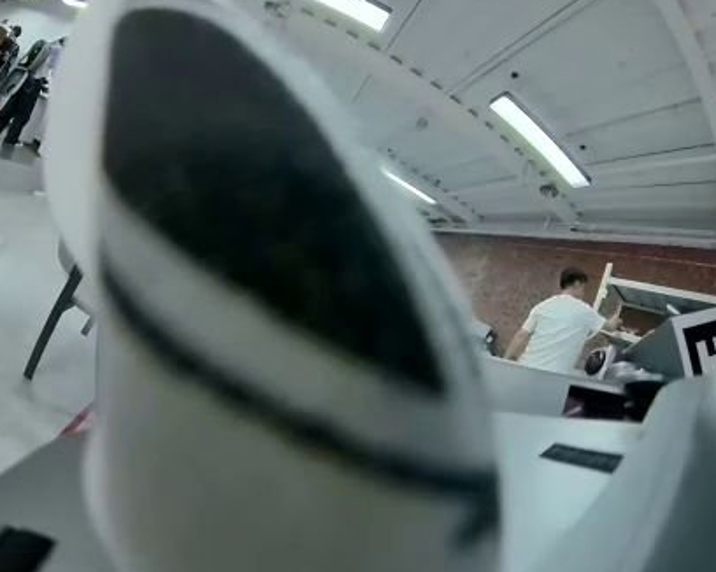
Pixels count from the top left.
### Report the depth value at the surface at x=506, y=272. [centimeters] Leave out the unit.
407

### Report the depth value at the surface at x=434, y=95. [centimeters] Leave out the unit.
223

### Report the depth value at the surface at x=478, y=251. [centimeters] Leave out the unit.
481

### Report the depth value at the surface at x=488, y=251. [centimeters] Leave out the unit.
459

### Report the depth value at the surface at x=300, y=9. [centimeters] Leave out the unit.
159

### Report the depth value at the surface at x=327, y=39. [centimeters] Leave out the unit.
180

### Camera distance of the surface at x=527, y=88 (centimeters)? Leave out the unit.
174

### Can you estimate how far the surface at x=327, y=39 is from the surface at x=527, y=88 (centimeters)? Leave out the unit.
183

